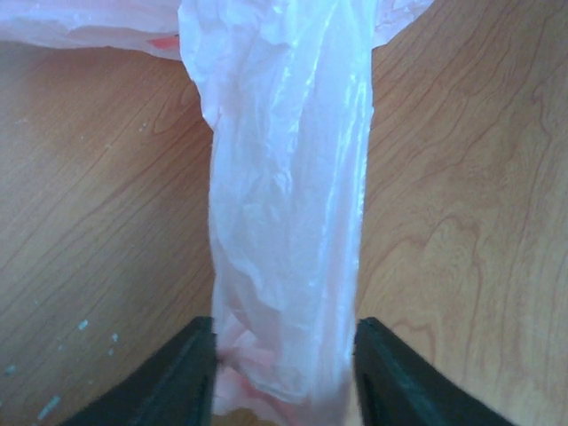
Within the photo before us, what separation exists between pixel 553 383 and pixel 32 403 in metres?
0.221

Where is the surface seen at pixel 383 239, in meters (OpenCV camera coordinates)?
(0.052, 0.013, 0.175)

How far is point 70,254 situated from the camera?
0.584ft

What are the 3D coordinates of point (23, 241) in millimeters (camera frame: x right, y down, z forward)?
(-137, 15, 182)

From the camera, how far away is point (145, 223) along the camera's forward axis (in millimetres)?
184

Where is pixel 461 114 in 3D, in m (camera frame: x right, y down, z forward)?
(0.110, -0.061, 0.209)

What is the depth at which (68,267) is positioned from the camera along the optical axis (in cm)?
17.5

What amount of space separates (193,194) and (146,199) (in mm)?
26

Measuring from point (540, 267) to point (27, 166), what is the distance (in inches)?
11.18

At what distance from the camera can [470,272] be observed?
6.54 inches

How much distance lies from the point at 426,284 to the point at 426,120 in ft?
0.334

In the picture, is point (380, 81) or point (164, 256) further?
point (380, 81)

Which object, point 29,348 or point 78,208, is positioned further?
point 78,208

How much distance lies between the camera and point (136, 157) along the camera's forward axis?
0.203 meters

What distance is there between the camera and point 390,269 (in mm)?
168

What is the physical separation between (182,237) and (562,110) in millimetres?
235

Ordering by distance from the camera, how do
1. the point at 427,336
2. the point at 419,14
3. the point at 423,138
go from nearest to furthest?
the point at 427,336 → the point at 423,138 → the point at 419,14

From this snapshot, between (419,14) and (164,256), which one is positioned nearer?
(164,256)

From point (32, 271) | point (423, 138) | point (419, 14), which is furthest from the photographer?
point (419, 14)

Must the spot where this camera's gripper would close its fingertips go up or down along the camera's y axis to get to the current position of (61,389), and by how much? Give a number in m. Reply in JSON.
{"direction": "down", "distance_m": 0.042}

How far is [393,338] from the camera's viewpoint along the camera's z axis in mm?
76

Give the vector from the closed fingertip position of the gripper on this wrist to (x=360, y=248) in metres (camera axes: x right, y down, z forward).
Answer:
(0.038, -0.017, 0.078)

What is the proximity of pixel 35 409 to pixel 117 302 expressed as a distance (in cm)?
5.3

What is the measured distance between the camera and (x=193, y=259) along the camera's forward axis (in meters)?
0.174

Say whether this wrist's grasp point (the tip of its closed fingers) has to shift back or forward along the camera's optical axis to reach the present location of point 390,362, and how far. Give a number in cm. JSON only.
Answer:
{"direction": "back", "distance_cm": 2.8}

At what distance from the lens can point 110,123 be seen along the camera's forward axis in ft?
0.708

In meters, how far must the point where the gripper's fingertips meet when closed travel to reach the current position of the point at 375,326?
0.026
